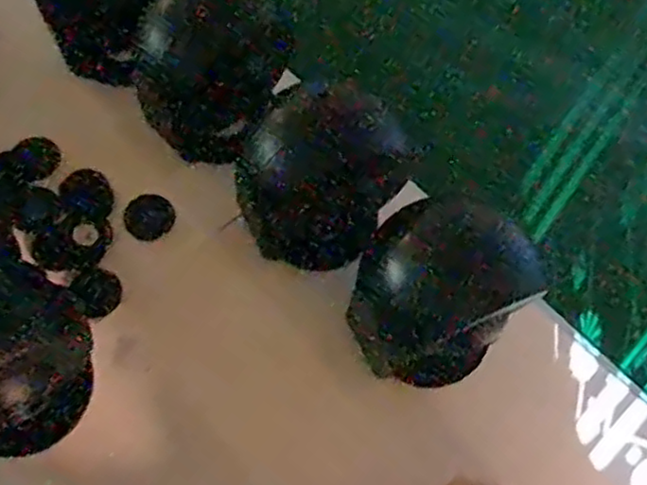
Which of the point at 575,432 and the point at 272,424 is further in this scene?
the point at 272,424

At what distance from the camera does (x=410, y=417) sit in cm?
54.5

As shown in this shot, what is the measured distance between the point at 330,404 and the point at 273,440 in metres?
0.05

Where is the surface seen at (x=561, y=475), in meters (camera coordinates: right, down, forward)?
(0.166, 0.162, 0.483)

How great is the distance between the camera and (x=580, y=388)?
49.2cm

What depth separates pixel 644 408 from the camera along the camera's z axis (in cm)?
49.1

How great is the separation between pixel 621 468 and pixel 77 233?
423mm

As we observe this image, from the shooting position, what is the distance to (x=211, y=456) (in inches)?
21.33

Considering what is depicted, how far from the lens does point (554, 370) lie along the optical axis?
50.1 centimetres

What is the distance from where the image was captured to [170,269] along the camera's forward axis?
51.8 centimetres

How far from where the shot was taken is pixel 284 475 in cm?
55.0

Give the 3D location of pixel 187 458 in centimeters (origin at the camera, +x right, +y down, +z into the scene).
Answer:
(-10.6, 16.8, 53.6)

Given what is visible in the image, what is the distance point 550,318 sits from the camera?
0.51 metres

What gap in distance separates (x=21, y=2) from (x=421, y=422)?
507 mm

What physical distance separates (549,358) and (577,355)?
20mm

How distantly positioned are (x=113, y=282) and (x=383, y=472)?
0.840ft

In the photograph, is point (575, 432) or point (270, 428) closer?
point (575, 432)

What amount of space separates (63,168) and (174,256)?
0.12m

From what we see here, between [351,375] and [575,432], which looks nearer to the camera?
[575,432]

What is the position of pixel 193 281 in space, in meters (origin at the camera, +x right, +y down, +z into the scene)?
(-0.100, 0.030, 0.525)

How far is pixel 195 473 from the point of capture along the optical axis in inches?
21.20
